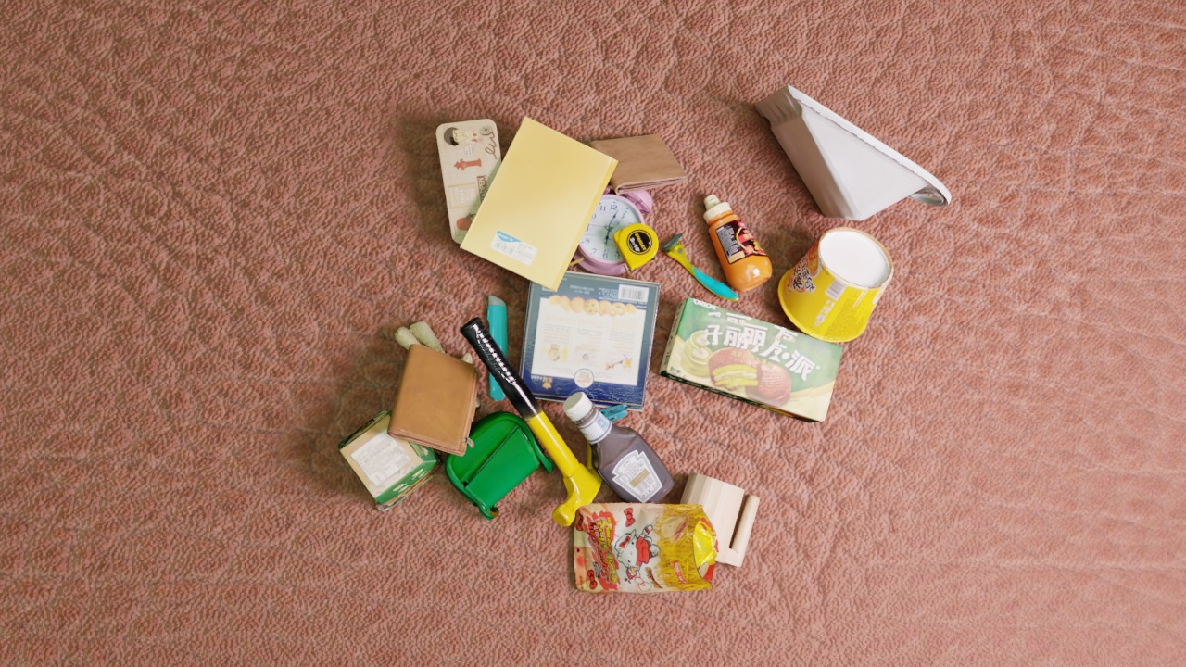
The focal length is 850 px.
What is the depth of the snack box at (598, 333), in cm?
119.0
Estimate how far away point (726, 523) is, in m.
1.14
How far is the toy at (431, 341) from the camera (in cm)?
118.2
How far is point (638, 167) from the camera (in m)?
1.21
